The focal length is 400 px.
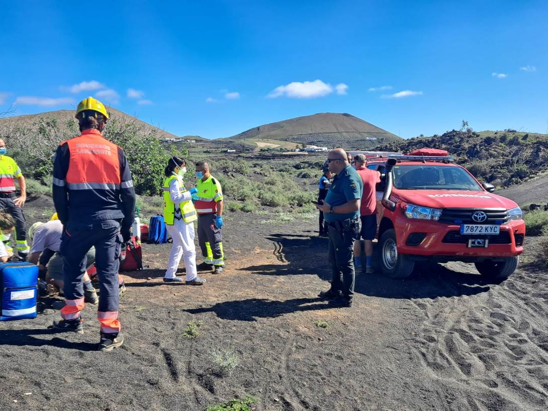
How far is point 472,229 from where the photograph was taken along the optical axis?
5807 millimetres

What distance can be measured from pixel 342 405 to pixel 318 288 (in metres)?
3.05

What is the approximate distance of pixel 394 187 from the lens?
23.3 feet

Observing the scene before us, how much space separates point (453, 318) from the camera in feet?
16.4

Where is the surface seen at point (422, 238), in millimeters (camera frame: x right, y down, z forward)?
(2189, 486, 5922)

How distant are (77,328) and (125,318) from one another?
633 millimetres

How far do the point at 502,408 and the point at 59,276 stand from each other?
4.75m

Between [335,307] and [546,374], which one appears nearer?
[546,374]

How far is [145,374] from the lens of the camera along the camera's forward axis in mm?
3258

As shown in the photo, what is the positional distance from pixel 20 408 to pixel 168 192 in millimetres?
3467

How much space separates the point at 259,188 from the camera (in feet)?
71.7

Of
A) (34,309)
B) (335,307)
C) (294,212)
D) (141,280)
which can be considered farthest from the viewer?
(294,212)

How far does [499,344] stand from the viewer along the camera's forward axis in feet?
14.0

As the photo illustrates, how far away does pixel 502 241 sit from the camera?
5905mm

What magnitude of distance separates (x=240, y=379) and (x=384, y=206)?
441 centimetres

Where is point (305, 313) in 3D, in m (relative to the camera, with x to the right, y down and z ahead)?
(0.39, 1.35, 4.98)

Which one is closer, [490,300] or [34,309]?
[34,309]

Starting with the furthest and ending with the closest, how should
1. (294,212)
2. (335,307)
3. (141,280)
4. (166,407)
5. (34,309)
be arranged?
1. (294,212)
2. (141,280)
3. (335,307)
4. (34,309)
5. (166,407)

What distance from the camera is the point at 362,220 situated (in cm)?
683

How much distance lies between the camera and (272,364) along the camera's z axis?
366 centimetres

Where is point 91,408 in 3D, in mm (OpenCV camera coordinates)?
(-1244, 1387, 2717)

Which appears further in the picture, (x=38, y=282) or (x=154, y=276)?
(x=154, y=276)

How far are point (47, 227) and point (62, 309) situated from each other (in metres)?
1.43
